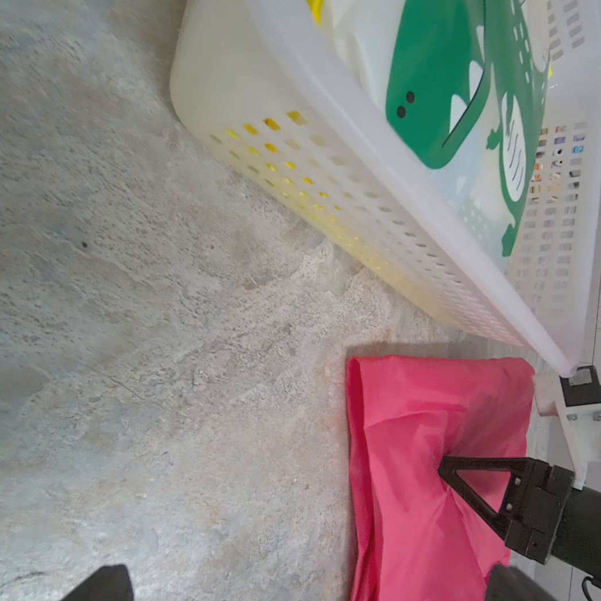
The fingertips would draw level with the white basket @ (270, 101) after a forward move of 2.7 inches.
In the gripper's frame, the white basket @ (270, 101) sits relative to its pointing line, up or down, at 3.9 inches up.
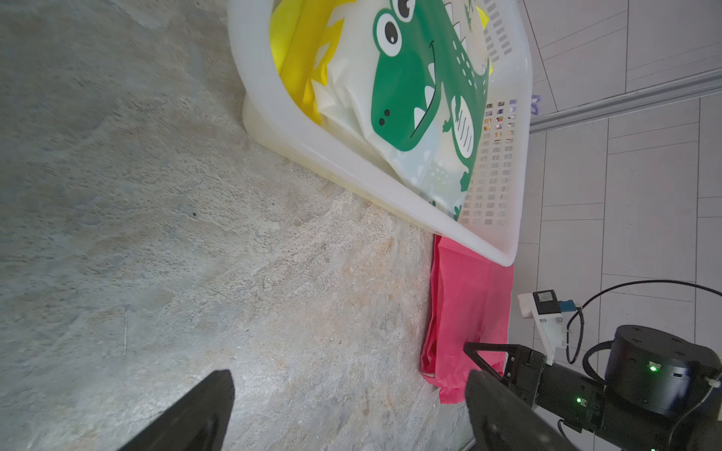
The fingertips would draw level with the white basket @ (276, 124) after a forward move of 1.4 inches.
In the gripper's frame, the green dinosaur @ (425, 63) sits relative to its pointing line, up or down, at 4.3 inches up.
